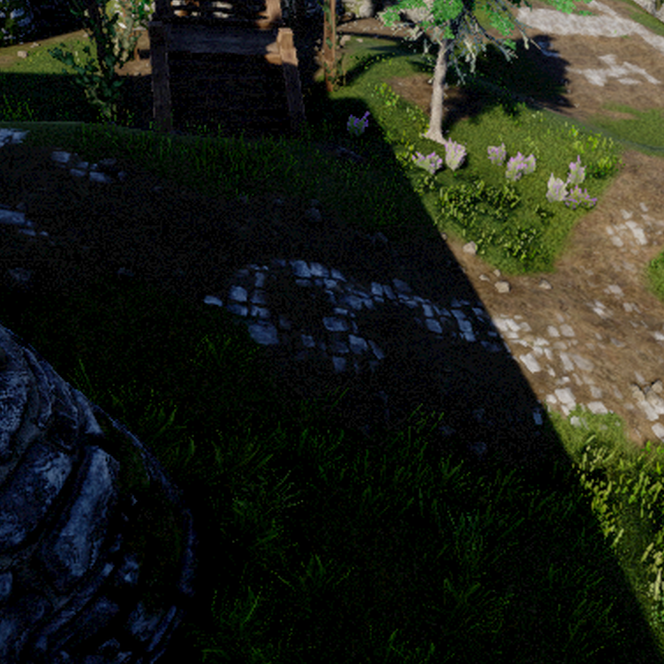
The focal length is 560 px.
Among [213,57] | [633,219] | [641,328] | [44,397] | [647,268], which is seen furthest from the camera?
[213,57]

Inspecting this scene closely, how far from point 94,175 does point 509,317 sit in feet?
24.1

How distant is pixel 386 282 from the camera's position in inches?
390

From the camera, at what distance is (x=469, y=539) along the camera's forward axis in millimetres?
6284

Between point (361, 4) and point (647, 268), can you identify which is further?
point (361, 4)

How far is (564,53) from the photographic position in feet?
78.9

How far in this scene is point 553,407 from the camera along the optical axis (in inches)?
348

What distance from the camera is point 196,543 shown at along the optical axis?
18.6ft

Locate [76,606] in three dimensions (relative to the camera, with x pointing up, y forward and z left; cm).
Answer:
(-185, 411, 166)

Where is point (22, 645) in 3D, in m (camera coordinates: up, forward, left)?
(-1.89, 3.75, 1.82)

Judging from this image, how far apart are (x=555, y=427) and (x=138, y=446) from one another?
621cm

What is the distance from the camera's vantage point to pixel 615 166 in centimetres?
1436

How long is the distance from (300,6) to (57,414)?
808 inches

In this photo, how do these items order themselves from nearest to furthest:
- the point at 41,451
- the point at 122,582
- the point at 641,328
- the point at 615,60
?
the point at 41,451, the point at 122,582, the point at 641,328, the point at 615,60

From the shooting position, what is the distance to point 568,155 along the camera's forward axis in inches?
587

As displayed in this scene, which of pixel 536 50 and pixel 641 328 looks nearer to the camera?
pixel 641 328

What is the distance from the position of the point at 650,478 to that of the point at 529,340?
3.09 m

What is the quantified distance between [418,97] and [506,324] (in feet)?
35.2

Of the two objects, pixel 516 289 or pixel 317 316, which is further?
pixel 516 289

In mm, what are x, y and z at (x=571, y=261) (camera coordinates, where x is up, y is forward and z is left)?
(1614, 12169, -5525)

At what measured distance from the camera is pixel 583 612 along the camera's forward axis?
586 centimetres

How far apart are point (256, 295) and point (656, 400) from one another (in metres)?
6.94

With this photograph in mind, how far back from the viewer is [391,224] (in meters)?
11.2
